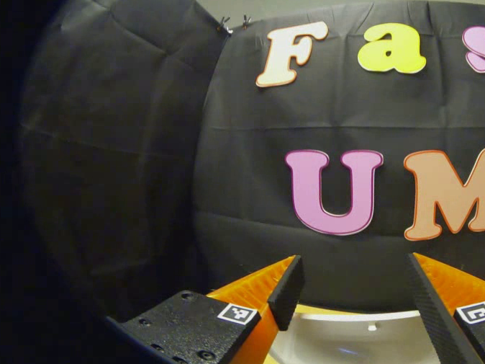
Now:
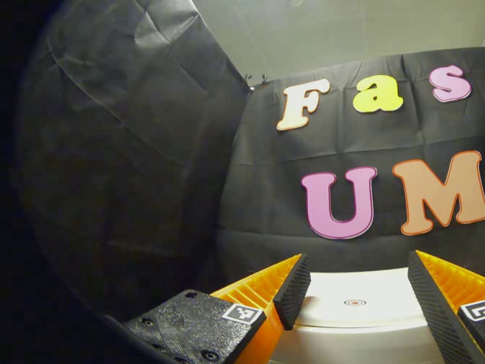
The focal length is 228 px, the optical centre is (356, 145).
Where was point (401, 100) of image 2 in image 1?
[423, 61]
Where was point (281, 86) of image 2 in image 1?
[266, 28]
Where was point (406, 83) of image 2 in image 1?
[431, 38]
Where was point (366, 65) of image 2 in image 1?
[379, 9]
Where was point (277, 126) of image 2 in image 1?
[257, 81]
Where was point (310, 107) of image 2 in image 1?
[300, 58]
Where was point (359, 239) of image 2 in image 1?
[354, 237]
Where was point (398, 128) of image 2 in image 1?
[415, 99]
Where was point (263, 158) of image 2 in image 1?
[240, 121]
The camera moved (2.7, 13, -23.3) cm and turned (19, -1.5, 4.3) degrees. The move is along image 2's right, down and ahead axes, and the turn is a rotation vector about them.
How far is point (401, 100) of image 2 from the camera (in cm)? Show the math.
Same point in image 1: (423, 61)
Lens distortion: too large to triangulate
Depth by eye ≈ 98.7 cm
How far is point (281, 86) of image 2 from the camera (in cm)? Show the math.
Same point in image 1: (266, 28)
Lens distortion: too large to triangulate
Depth by eye ≈ 115.1 cm
